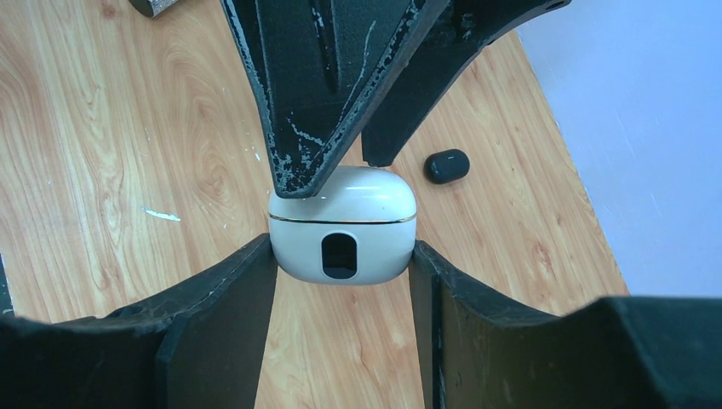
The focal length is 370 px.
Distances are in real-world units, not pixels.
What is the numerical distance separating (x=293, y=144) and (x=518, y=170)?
499mm

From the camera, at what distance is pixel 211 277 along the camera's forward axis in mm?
99

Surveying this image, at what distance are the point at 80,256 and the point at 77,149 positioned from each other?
0.092 m

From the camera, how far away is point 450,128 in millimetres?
499

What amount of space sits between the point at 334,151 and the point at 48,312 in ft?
1.003

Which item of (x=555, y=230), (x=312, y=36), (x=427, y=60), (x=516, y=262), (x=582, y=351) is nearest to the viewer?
(x=582, y=351)

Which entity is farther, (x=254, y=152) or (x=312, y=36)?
(x=254, y=152)

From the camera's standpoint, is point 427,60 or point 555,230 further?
point 555,230

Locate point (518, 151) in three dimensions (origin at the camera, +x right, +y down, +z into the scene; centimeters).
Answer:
(24.2, -7.6, 54.4)

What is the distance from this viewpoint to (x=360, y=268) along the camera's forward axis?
0.418ft

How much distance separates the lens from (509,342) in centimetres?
5.0

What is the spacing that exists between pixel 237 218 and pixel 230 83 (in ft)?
0.477

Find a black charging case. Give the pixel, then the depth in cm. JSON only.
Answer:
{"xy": [447, 165], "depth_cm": 44.7}

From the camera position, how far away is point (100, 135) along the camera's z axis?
32.2 centimetres

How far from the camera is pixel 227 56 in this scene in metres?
0.391

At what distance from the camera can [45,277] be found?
0.921 ft

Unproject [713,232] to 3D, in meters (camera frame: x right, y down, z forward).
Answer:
(0.457, 0.038, 0.466)

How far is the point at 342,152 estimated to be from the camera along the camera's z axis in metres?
0.102
